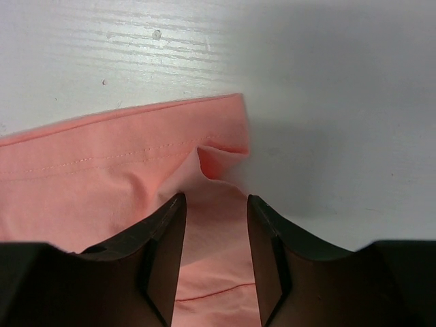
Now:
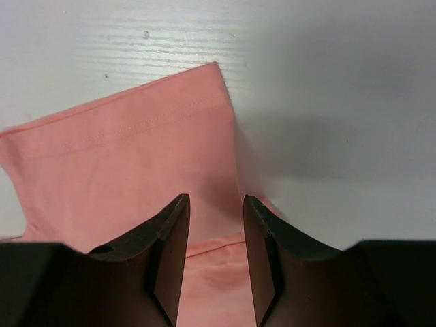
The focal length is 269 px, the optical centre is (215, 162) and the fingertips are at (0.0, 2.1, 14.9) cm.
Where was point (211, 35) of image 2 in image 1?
[240, 39]
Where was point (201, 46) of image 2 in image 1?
[227, 53]
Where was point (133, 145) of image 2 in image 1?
[127, 174]
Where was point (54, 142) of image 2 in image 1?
[31, 163]
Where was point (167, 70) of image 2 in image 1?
[182, 80]
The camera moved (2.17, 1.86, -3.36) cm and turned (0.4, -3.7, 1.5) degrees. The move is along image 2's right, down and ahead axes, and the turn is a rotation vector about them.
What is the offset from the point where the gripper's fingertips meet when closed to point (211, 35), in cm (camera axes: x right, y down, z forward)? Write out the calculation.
Match in image 1: (240, 39)
Lens distortion: small
Corrected for the turn = (240, 39) rotated by (-0.4, 3.7, -1.5) degrees = (254, 39)
Parallax in x = 254 - 211 = 43 px
Pixels from centre = 254 - 215 = 39 px
Depth = (focal length * move right - pixels from centre * move ahead) / parallax = (269 * 2.17 - 39 * (-3.36)) / 43 = (583.73 - (-131.04)) / 43 = 714.77 / 43 = 16.6 cm
Right of the camera = (x - centre x) * depth / focal length = (211 - 215) * 16.6 / 269 = -0.2 cm
Down from the camera = (y - centre y) * depth / focal length = (35 - 162) * 16.6 / 269 = -7.8 cm
From the fingertips = (right, down, depth) - fingertips = (-0.2, -7.8, 16.6) - (0.0, 2.1, 14.9) = (-0.2, -9.9, 1.7) cm
Between the fingers? no
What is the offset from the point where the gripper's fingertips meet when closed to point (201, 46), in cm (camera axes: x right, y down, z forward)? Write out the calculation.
Match in image 1: (227, 53)
Lens distortion: small
Corrected for the turn = (227, 53) rotated by (-0.4, 3.7, -1.5) degrees = (242, 54)
Parallax in x = 242 - 201 = 41 px
Pixels from centre = 242 - 215 = 27 px
Depth = (focal length * move right - pixels from centre * move ahead) / parallax = (269 * 2.17 - 27 * (-3.36)) / 41 = (583.73 - (-90.72)) / 41 = 674.45 / 41 = 16.5 cm
Right of the camera = (x - centre x) * depth / focal length = (201 - 215) * 16.5 / 269 = -0.9 cm
Down from the camera = (y - centre y) * depth / focal length = (46 - 162) * 16.5 / 269 = -7.1 cm
From the fingertips = (right, down, depth) - fingertips = (-0.9, -7.1, 16.5) - (0.0, 2.1, 14.9) = (-0.9, -9.2, 1.6) cm
Between the fingers? no
